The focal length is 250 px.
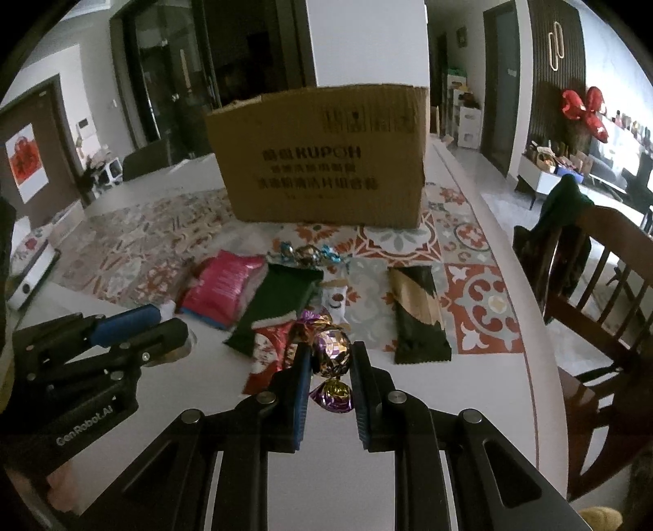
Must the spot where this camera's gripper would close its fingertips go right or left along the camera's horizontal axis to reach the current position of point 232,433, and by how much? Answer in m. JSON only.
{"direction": "left", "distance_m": 0.028}

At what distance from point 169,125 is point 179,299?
2.011 meters

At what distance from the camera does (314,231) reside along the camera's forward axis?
0.283 meters

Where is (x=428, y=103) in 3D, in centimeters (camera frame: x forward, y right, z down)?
(16.9, 8.6, -15.7)

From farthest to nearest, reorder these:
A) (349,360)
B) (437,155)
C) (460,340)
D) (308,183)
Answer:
1. (437,155)
2. (308,183)
3. (460,340)
4. (349,360)

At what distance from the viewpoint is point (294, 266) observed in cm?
23.9

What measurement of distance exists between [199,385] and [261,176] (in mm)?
218

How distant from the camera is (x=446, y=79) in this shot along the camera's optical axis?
252.7cm

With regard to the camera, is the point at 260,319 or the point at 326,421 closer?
the point at 326,421

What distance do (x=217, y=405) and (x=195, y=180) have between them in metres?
0.532

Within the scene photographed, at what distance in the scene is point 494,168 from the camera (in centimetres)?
221.4

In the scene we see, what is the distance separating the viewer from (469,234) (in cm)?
25.5

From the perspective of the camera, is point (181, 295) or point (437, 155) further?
point (437, 155)

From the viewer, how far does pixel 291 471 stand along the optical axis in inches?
4.73

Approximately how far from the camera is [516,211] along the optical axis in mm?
1579

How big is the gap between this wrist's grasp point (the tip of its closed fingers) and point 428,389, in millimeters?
76

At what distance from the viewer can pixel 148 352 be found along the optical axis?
0.105 m

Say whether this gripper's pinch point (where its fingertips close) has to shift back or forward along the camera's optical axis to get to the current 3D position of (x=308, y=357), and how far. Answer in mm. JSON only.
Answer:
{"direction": "back", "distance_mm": 25}

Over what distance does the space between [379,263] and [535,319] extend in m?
0.159

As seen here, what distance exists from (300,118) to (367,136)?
64 millimetres

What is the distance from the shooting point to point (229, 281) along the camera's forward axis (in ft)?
0.701

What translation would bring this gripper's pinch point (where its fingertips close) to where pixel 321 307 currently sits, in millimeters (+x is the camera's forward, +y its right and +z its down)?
(71, -8, -15)

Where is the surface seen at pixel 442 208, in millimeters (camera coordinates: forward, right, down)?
(295, 146, -94)

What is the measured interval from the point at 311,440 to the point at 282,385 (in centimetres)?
7.9

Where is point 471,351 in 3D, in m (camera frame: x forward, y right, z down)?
(0.162, 0.105, 0.052)

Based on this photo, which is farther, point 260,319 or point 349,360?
point 260,319

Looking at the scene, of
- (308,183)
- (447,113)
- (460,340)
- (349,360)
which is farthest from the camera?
(447,113)
